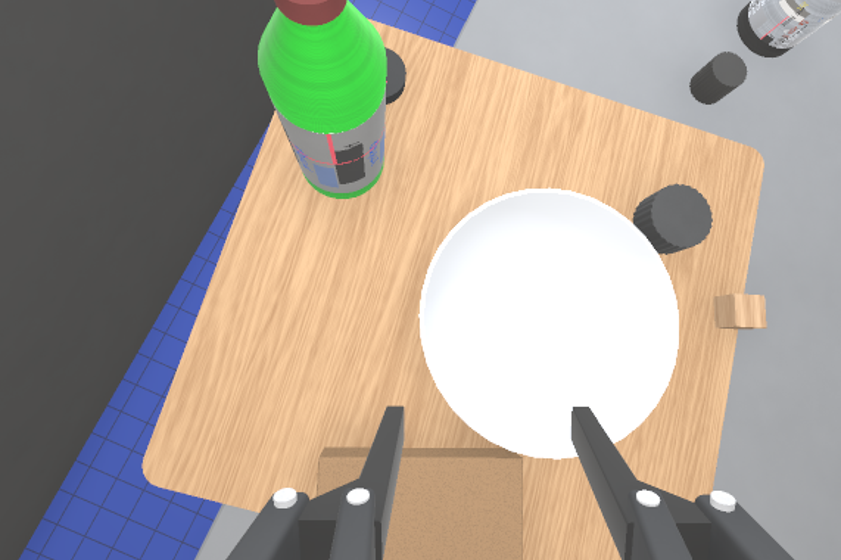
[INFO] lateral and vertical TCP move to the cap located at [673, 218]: Right by 16 cm, then up by 3 cm
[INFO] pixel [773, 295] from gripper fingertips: 38 cm
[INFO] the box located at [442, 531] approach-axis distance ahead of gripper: 15 cm
